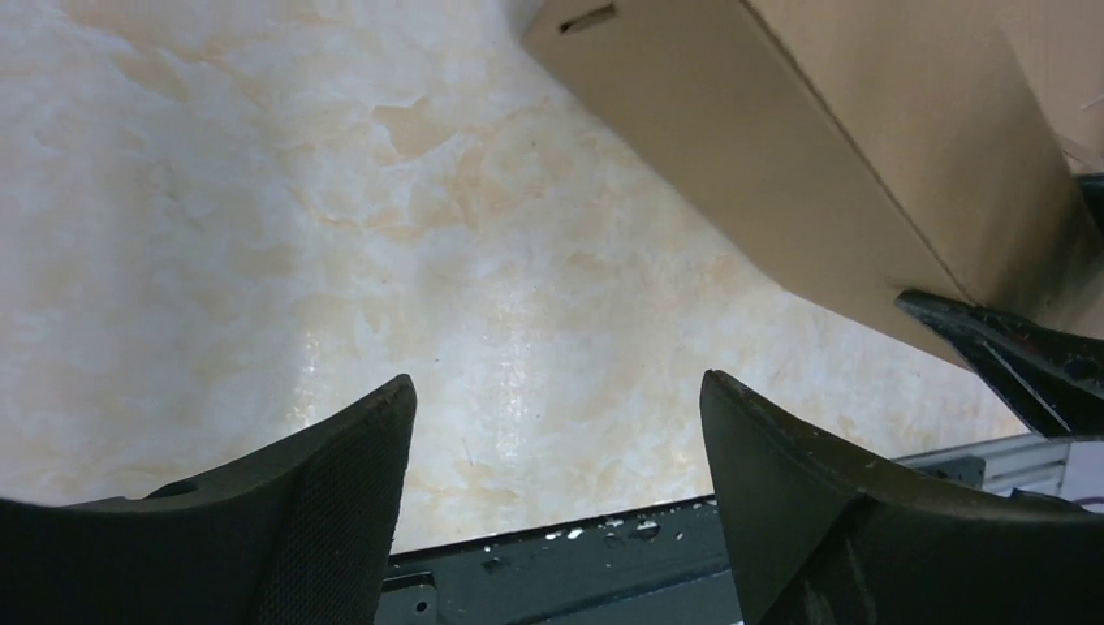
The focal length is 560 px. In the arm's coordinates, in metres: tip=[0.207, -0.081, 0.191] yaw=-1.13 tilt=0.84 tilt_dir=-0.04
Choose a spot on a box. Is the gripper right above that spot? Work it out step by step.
Box: pixel (833, 117)
Spot straight below the gripper: (409, 304)
Error right in the picture ≈ 0.091 m
Error up in the picture ≈ 0.075 m
Picture right, in the arm's axes = (cos(yaw), sin(yaw)) = (cos(-1.13), sin(-1.13)) = (0.427, -0.904)
Picture up, in the arm's axes = (-sin(yaw), cos(yaw)) = (0.904, 0.427)
Move = error right · picture right + error up · picture up = 0.091 · (0.427, -0.904) + 0.075 · (0.904, 0.427) = (0.107, -0.050) m
Goal = tip + move = (0.207, -0.081) + (0.107, -0.050) = (0.314, -0.131) m
Length of the move = √(0.107² + (-0.050)²) = 0.118 m
Lined up (within 0.02 m)? 0.118 ≥ 0.02, so no
